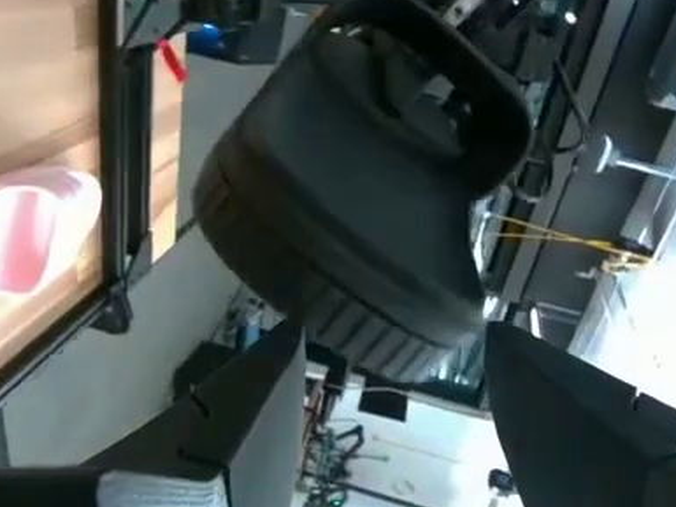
Question: depth from camera for point (525,255)
I need it in m.
Answer: around 4.87 metres

Question: At what distance from the camera does point (652,334) appear (m)?
Answer: around 4.00 metres

Question: Point (35,446) from point (273,346), distance (m)?
Answer: around 2.51 metres

Question: Find the distance between point (652,334) and point (258,485). I need it in m.
Answer: around 4.55 metres

